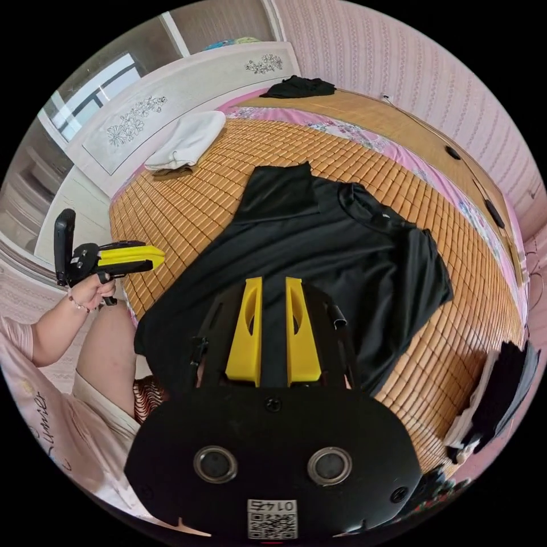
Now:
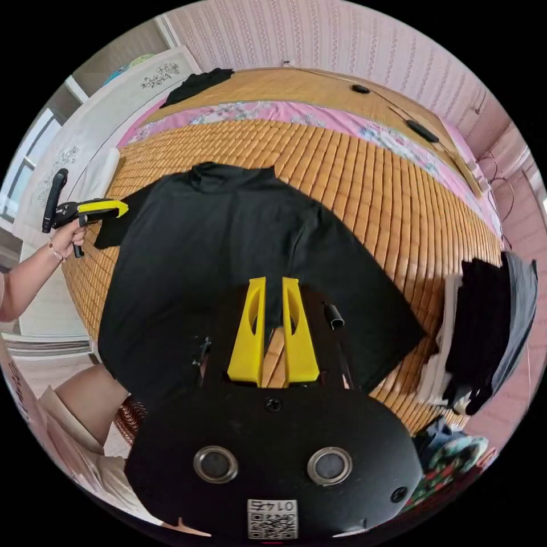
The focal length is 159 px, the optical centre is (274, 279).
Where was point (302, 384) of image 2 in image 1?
on the gripper
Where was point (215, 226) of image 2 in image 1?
[361, 255]
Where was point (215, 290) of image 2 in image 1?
[354, 320]
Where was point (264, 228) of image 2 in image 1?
[403, 276]
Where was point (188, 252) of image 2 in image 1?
[329, 269]
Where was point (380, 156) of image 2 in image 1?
[471, 238]
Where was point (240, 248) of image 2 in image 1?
[383, 287]
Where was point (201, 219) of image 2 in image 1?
[347, 242]
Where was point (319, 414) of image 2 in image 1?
on the gripper
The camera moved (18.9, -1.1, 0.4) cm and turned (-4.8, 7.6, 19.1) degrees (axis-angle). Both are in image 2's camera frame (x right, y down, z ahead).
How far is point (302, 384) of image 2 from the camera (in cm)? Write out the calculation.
Match in image 1: it moves with the camera, so can't triangulate
Estimated depth: about 5.6 cm
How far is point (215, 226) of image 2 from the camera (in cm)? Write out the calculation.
Match in image 1: (361, 255)
Lens distortion: too large to triangulate
Estimated depth: about 24.9 cm
